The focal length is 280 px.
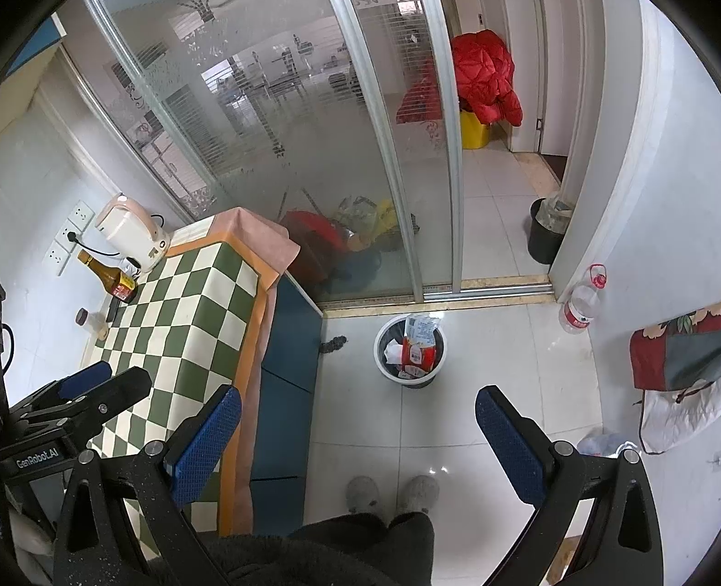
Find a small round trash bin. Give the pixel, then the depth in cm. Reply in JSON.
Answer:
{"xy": [410, 351], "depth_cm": 92.9}

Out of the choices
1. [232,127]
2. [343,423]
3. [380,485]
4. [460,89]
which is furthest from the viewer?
[460,89]

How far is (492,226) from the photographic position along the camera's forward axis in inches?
56.13

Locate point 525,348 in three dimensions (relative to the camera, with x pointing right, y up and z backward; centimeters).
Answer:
(71.6, -23.1, -105.4)

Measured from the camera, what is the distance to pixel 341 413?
1.10 metres

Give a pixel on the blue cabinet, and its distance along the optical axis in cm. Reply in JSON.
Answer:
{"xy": [287, 362], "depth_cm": 91.7}

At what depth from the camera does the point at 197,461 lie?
0.07 metres

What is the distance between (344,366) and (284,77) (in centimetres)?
109.5

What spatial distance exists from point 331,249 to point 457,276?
546 millimetres

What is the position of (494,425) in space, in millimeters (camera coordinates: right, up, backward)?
(51, -49, -89)

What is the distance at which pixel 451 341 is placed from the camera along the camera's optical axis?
1.16m

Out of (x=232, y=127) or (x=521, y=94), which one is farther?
(x=521, y=94)

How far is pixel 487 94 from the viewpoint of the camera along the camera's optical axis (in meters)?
1.19

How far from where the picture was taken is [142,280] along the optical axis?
69.6cm

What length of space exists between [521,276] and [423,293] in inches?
20.29

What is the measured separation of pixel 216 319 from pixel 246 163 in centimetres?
45.4

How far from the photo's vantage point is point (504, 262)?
4.237 feet

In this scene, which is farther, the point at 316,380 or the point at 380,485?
the point at 316,380

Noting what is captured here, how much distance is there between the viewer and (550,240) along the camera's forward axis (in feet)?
3.46
